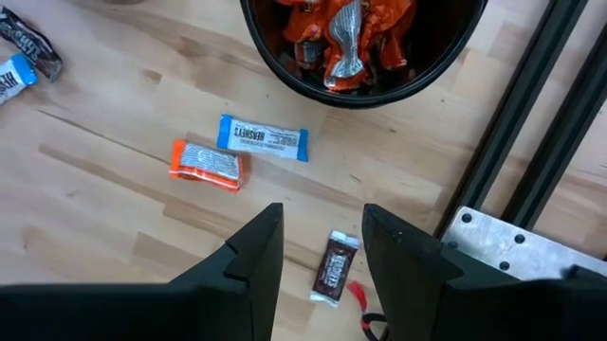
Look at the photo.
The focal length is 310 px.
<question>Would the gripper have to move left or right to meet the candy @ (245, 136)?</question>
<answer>Compared with the jaws, the candy @ (245, 136) is off to the left.</answer>
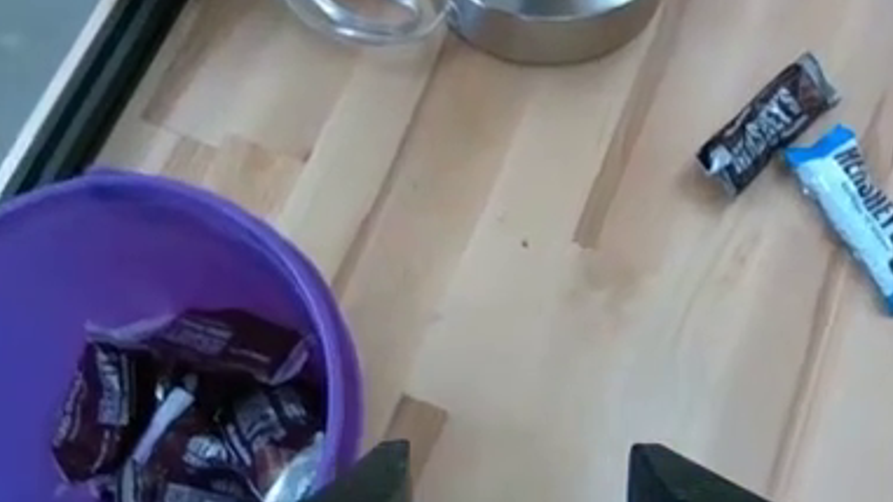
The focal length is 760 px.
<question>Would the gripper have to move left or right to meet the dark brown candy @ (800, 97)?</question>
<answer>Compared with the jaws, the dark brown candy @ (800, 97) is off to the right.</answer>
